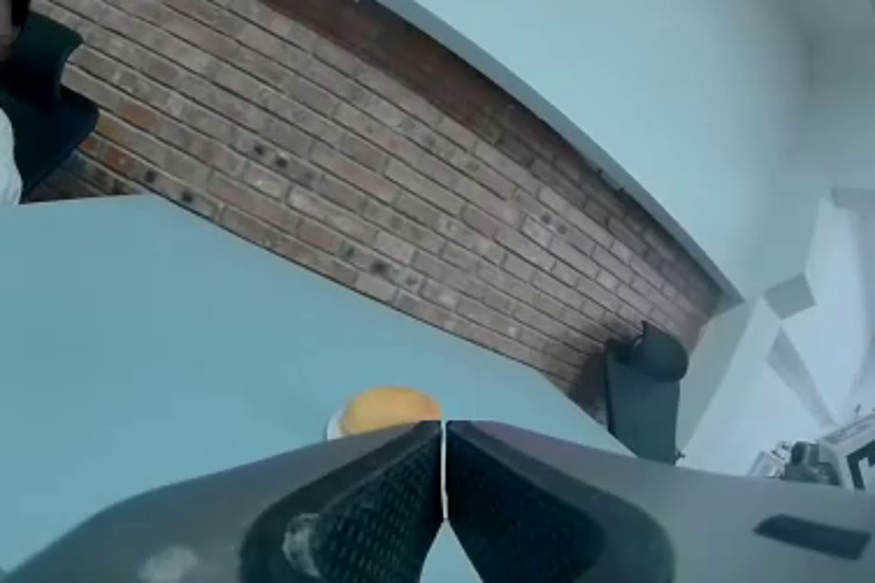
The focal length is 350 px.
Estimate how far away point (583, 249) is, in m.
1.113
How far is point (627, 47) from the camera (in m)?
0.885
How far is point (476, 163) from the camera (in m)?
0.948
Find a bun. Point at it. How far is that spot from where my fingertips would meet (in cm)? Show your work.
Where the fingertips would meet: pixel (459, 412), depth ≈ 11.0 cm
Bun: pixel (388, 409), depth ≈ 30.5 cm
Forward = object depth - fingertip depth = 30.5 - 11.0 = 19.5 cm
Right of the fingertips ≈ -5.1 cm
Down from the fingertips ≈ 9.3 cm
Total distance = √(forward² + right² + down²) = √(19.5² + (-5.1)² + 9.3²) = 22.2 cm
